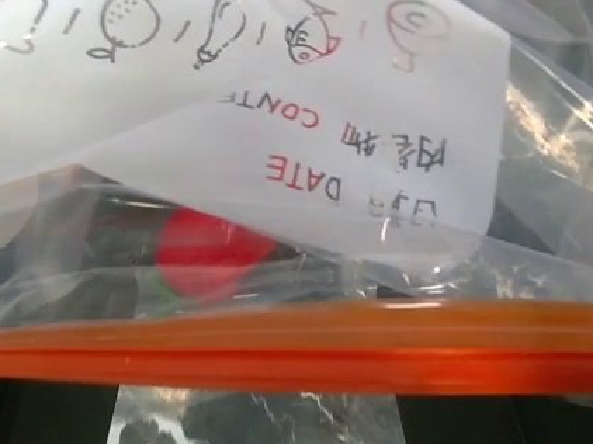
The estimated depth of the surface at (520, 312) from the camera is 3 inches.
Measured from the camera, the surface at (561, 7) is 8 inches away.
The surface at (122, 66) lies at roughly 5 inches from the camera.
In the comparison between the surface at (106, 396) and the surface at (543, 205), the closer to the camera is the surface at (106, 396).
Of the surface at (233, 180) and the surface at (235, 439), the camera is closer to the surface at (233, 180).
